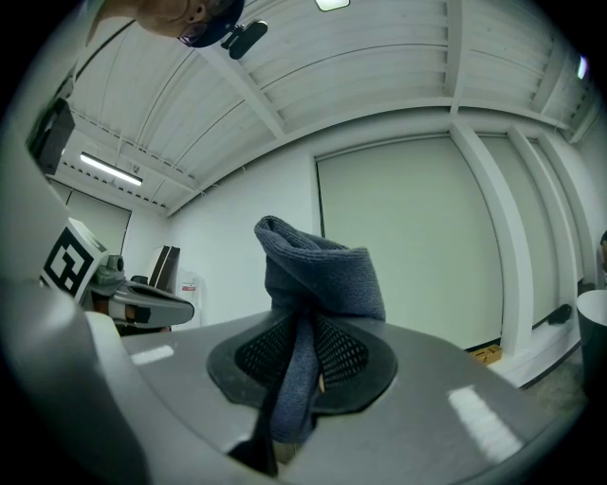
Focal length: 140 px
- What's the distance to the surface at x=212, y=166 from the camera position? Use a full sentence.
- The surface at x=212, y=166 sits 1.70 m from the camera.
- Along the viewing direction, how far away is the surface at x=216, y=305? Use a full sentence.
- Along the camera's viewing axis, the surface at x=216, y=305 is 1.36 m out.
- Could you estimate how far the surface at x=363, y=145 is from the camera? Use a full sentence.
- From the viewpoint of this photo, the surface at x=363, y=145 is 1.21 m away.
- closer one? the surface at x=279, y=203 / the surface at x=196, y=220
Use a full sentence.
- The nearer to the camera, of the surface at x=279, y=203 and the surface at x=196, y=220, is the surface at x=279, y=203.
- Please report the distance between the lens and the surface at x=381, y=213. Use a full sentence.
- From the look of it, the surface at x=381, y=213 is 1.06 m from the camera.
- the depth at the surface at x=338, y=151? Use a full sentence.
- The surface at x=338, y=151 has a depth from the camera of 1.31 m.
